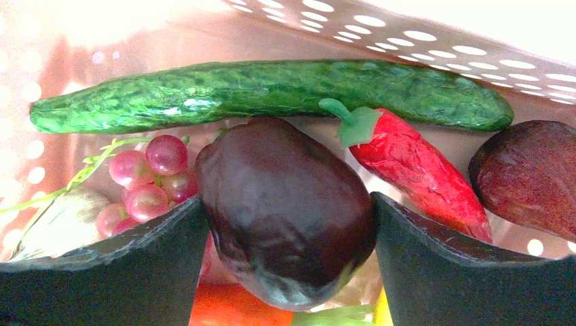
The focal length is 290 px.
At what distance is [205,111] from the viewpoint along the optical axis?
12.5 cm

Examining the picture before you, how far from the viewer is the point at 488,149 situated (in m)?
0.14

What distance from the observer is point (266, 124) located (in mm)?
124

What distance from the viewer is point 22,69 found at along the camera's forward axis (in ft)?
0.42

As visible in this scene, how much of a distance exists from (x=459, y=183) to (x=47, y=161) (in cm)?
20.9

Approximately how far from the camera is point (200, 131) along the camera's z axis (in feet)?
0.52

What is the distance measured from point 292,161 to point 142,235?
2.22 inches

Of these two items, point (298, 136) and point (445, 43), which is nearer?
point (445, 43)

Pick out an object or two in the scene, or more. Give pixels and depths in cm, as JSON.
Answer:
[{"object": "long green pod", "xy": [272, 92], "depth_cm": 12.2}, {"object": "dark round fruit", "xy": [285, 204], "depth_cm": 10.5}]

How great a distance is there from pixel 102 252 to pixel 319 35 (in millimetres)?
124

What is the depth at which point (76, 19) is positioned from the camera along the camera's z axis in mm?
148

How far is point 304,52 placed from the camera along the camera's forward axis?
150 mm

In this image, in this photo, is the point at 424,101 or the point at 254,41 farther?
the point at 254,41

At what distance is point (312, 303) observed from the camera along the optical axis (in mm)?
114

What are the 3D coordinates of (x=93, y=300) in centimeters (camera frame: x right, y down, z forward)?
(-4.2, 2.9, 6.1)

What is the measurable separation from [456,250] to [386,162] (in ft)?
0.17

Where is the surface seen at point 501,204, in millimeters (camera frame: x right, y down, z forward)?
(99, 19, 135)

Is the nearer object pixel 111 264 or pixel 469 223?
pixel 111 264
